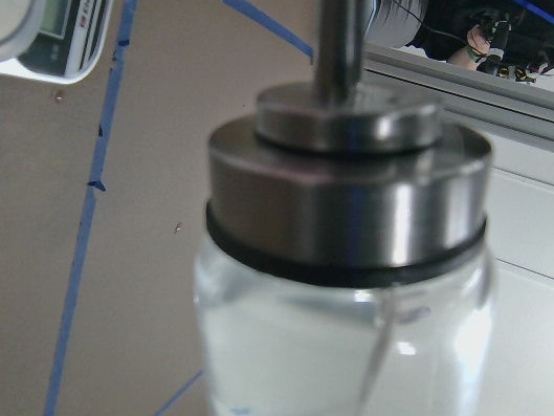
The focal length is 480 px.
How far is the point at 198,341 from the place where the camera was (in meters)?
0.544

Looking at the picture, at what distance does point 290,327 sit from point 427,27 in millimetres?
1496

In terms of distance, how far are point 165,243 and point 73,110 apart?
16.4cm

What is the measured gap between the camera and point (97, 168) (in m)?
0.274

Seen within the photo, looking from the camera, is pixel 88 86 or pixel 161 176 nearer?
pixel 88 86

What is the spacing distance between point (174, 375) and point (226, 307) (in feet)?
0.853

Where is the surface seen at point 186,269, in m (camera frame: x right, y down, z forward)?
(-0.082, 0.056, 0.442)

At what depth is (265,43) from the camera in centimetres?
43.4

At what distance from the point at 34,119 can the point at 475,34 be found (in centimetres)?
154.4

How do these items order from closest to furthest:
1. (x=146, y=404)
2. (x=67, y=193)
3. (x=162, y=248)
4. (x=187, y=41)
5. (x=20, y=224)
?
(x=20, y=224) → (x=67, y=193) → (x=187, y=41) → (x=162, y=248) → (x=146, y=404)

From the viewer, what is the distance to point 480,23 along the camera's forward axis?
1.493 meters

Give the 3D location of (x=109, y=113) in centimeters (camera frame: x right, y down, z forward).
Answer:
(-9.2, -5.2, 26.8)

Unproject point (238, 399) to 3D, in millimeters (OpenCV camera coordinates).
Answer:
(-21, 103, 260)

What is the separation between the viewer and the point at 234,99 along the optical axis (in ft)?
1.353

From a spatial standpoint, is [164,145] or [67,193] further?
[164,145]

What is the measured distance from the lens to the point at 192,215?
16.24 inches

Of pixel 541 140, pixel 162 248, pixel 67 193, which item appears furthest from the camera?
pixel 541 140

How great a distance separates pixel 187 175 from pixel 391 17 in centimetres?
118.0

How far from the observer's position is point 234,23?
36.7 centimetres

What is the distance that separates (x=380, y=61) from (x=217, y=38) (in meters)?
0.279

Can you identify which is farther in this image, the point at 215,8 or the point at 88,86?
the point at 215,8

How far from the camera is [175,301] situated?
1.455ft

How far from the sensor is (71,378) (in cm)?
32.3
